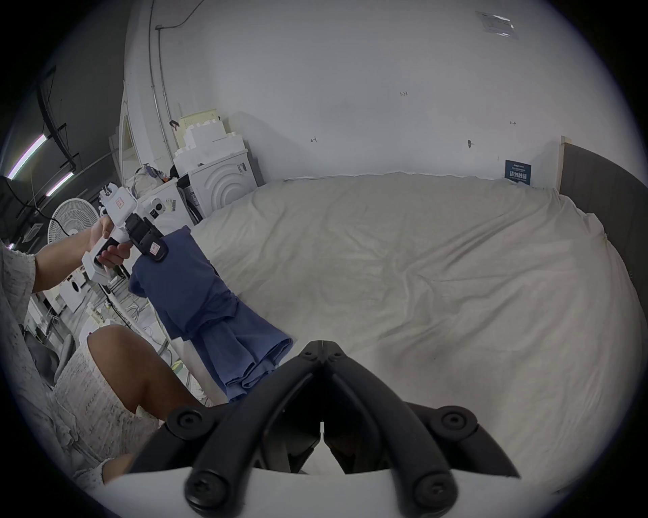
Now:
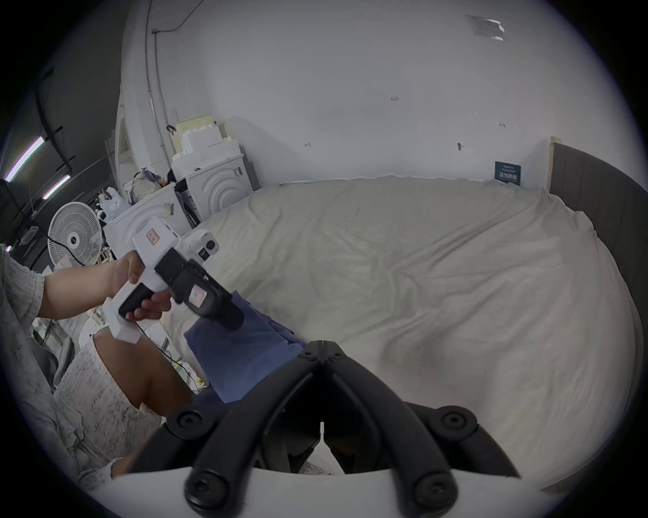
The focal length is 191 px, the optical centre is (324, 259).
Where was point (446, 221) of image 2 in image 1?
[459, 220]
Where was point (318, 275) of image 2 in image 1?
[325, 275]
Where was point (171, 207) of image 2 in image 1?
[173, 203]
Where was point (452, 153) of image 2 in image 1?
[461, 151]
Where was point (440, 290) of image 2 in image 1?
[456, 294]
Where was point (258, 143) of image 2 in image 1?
[263, 138]
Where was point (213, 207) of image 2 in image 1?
[216, 203]
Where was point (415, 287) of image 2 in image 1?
[430, 290]
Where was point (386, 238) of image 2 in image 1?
[398, 237]
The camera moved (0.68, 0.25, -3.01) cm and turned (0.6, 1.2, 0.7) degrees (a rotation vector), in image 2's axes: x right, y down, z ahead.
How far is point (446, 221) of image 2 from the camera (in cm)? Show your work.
Match in image 1: (459, 220)
Lens distortion: too large to triangulate
Estimated depth ≈ 45.8 cm
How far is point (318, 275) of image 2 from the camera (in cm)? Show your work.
Match in image 1: (325, 275)
Lens distortion: small
Corrected for the turn = (325, 275) rotated by (-0.6, -1.2, -0.7) degrees = (321, 277)
Parallax in x = 321 − 318 = 3 px, too small to triangulate
Estimated depth ≈ 41.0 cm
